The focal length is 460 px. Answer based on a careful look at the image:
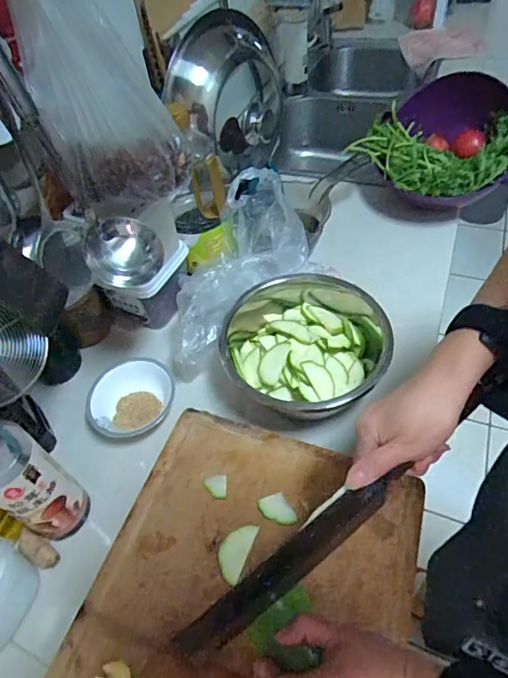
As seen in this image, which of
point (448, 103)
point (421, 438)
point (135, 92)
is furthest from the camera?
point (448, 103)

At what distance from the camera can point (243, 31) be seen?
738 millimetres

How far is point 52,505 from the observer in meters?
0.494

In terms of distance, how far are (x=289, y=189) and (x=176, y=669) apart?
2.298 ft

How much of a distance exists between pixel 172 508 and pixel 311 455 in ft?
0.564

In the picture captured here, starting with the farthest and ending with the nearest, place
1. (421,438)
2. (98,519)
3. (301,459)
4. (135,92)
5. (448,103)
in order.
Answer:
(448,103), (98,519), (301,459), (135,92), (421,438)

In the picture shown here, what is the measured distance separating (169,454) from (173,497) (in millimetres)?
57

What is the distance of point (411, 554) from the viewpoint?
48.7 cm

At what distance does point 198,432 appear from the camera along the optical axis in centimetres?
59.2

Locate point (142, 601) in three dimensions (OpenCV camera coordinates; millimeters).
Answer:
(-114, 264, 475)

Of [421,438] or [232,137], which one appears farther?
[232,137]

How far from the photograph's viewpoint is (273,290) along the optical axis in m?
0.685

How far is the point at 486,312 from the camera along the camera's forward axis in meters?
0.368

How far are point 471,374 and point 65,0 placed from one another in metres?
0.500

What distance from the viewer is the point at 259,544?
1.667ft

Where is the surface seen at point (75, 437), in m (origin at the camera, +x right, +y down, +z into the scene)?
(-0.256, 0.139, 0.654)

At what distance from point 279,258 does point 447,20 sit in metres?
1.197

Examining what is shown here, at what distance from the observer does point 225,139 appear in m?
0.815

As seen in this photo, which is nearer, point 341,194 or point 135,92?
point 135,92

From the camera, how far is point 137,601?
0.476 metres

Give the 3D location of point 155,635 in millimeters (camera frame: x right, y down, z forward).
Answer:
(-96, 286, 457)

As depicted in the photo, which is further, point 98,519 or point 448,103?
point 448,103

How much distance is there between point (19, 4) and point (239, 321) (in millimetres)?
448
